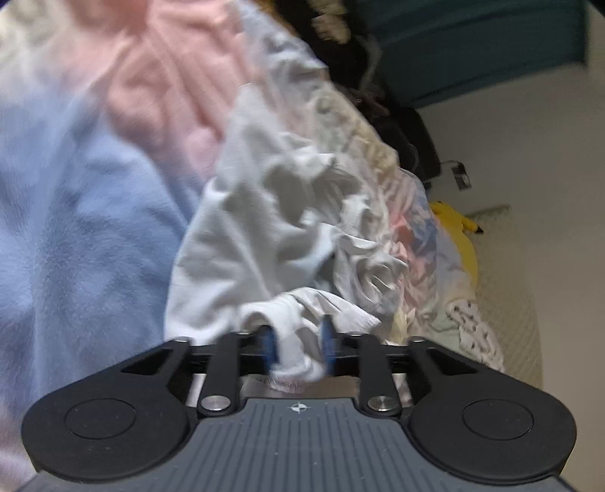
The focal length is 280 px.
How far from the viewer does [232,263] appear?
0.16m

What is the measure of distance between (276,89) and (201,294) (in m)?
0.29

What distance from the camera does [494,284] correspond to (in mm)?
1206

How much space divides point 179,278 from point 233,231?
4.1 cm

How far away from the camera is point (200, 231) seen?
152 millimetres

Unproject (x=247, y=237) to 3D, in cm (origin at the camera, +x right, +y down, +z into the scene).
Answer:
(-3.1, -1.0, 16.8)

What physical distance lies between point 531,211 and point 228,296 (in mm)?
1752

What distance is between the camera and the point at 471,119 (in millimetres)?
1525

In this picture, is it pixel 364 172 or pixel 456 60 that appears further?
pixel 456 60

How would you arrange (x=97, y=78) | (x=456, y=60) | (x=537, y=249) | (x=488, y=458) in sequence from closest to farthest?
(x=488, y=458) → (x=97, y=78) → (x=537, y=249) → (x=456, y=60)

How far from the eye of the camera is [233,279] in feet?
0.52

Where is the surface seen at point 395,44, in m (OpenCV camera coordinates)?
(0.566, -1.226, 1.253)

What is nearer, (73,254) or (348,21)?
(73,254)

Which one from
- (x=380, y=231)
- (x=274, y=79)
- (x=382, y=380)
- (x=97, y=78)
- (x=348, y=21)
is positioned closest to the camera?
(x=382, y=380)

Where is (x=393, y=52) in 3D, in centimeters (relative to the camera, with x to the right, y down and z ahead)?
(56.9, -120.5, 131.8)

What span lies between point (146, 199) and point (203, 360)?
103 mm

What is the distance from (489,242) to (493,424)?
61.63 inches

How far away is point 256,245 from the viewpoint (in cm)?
17.2

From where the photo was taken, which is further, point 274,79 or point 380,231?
point 380,231

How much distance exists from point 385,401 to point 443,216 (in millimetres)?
1220

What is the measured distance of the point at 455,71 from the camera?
139.8cm

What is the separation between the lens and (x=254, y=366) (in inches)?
3.68

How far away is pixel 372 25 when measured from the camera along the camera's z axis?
1.12m
